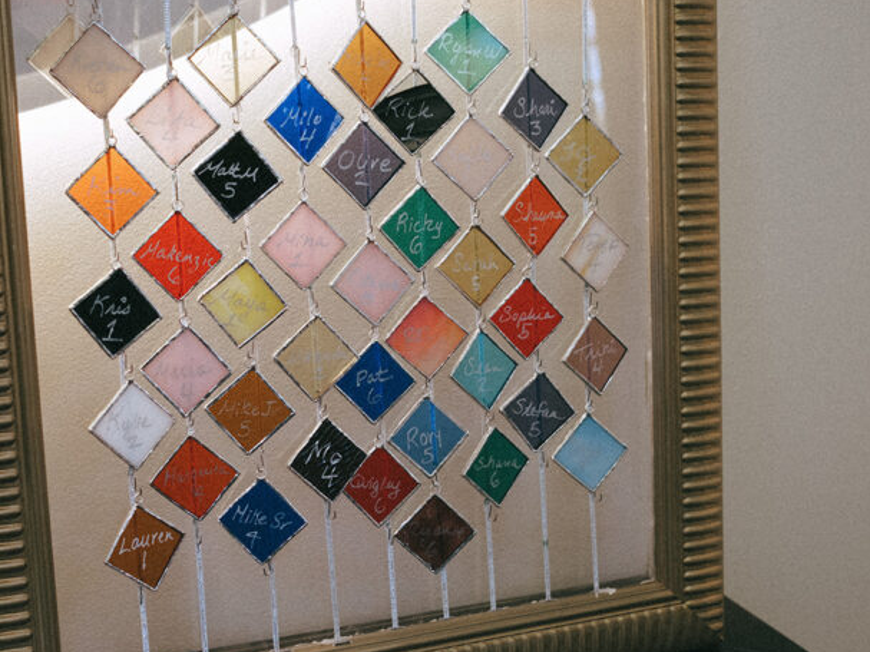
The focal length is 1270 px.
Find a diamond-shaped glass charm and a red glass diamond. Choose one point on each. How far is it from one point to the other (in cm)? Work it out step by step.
Diamond-shaped glass charm: at (96, 70), depth ≈ 94.0 cm
Red glass diamond: at (178, 257), depth ≈ 97.6 cm
Difference in the image plane ≈ 14.8 cm
Depth difference = 97.6 - 94.0 = 3.6 cm
Straight-line distance = √(difference in the image plane² + depth difference²) = √(14.8² + 3.6²) = 15.2 cm
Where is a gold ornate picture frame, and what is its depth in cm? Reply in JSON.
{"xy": [9, 356], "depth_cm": 92.8}
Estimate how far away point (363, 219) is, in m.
1.020
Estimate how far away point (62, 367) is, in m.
0.965
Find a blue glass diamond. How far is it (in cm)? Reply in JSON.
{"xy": [261, 520], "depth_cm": 101.8}
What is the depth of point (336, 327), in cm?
102.3
